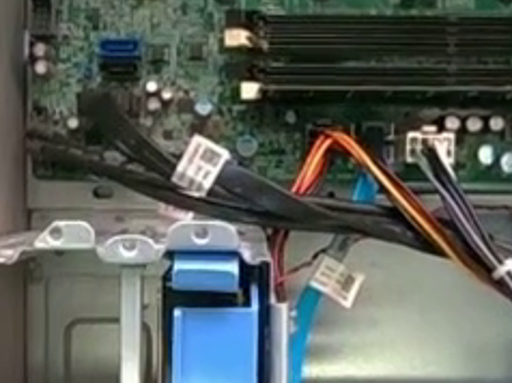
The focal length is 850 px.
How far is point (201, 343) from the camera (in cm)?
21.2
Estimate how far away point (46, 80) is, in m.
0.348
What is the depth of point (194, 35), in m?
0.349
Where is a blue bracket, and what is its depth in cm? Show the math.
Location: (216, 338)
Opposite edges: (170, 334), (258, 332)
Apparent size = √((258 - 170)² + (334 - 332)²) = 88 px
Physical size ≈ 2.2 cm
Depth = focal length × physical size / apparent size = 850 × 2.2 / 88 = 21.3 cm
